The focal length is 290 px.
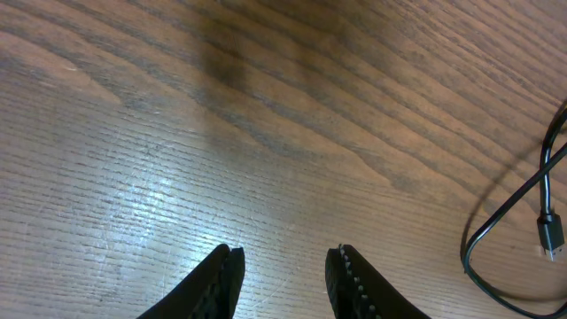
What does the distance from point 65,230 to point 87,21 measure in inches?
4.17

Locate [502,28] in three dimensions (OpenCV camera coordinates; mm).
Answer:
(134, -81, 176)

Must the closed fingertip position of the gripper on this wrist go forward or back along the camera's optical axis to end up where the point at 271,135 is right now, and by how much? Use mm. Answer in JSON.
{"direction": "forward", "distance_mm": 66}

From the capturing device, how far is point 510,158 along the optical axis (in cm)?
20.3

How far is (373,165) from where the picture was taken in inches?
7.10

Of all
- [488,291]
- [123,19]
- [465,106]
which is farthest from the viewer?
[488,291]

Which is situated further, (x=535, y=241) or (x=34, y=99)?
(x=535, y=241)

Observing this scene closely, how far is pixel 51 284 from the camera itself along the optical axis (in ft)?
0.51

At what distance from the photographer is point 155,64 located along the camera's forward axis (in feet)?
0.46

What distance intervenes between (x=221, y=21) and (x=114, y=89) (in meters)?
0.06

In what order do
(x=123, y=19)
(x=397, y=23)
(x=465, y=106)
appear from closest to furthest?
(x=123, y=19)
(x=397, y=23)
(x=465, y=106)

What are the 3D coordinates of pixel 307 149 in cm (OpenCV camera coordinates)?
(1.3, -0.6, 16.8)

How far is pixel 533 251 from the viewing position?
0.763ft

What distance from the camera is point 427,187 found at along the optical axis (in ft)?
0.64

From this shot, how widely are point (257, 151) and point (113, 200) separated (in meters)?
0.08

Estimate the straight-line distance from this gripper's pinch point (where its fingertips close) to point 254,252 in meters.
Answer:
0.09

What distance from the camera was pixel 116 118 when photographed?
0.467 ft

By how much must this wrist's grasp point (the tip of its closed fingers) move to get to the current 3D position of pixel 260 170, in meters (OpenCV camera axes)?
(-0.013, -0.028, 0.070)

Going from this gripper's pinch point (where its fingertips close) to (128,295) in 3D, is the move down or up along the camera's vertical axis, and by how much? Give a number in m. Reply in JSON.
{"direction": "down", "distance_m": 0.046}

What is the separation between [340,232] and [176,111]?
124mm

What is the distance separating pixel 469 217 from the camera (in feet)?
0.68

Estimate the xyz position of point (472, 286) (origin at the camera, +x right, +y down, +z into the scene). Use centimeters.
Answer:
(15.0, 10.1, 22.8)

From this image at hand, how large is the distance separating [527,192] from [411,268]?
10.7 centimetres

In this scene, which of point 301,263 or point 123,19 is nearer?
point 123,19

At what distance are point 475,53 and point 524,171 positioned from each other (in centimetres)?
10.0

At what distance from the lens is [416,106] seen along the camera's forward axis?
17.7 cm

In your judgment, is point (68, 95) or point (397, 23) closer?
point (68, 95)
